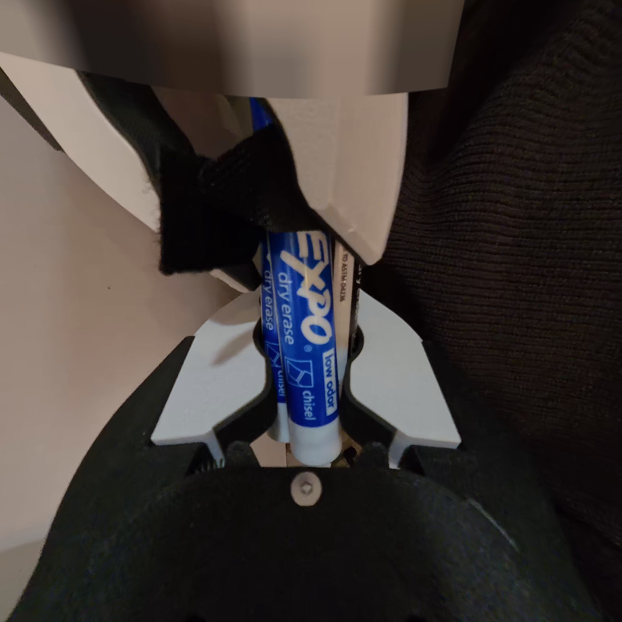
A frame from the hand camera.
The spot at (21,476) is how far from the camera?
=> around 139 millimetres
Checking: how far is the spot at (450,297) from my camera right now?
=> around 184 millimetres
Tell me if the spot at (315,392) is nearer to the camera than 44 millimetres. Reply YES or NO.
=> NO
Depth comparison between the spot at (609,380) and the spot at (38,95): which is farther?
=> the spot at (609,380)
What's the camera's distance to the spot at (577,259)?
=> around 153 millimetres
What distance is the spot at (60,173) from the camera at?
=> around 114 millimetres
